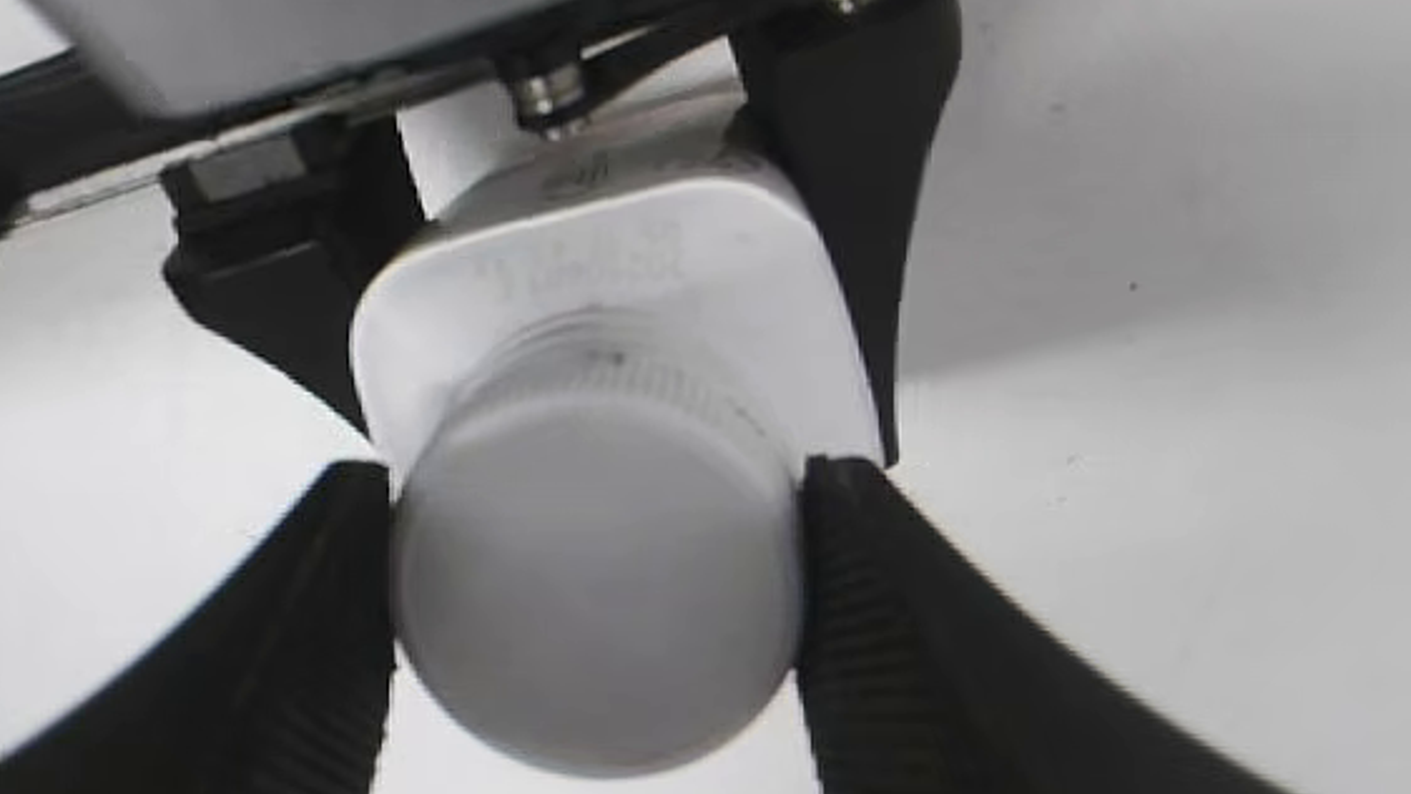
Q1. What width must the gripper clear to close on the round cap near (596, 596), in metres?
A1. Close to 0.037 metres.

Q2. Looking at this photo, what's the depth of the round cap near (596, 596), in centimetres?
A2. I'd estimate 11.2 centimetres.

